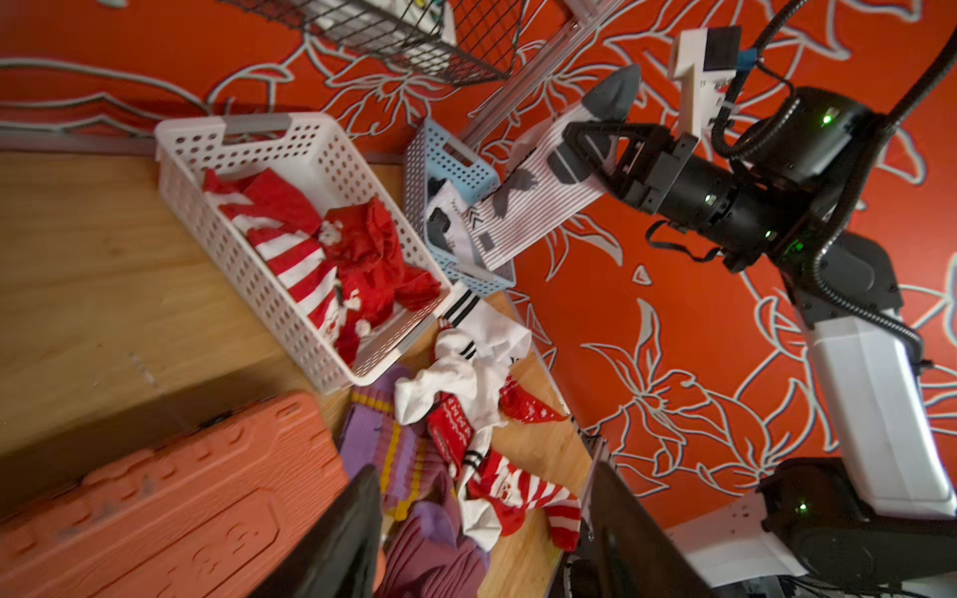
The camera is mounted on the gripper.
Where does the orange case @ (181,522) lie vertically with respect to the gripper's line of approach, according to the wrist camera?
down: 15.2 cm
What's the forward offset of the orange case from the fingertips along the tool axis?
about 7.7 cm
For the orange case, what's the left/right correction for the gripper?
left: 21.0 cm
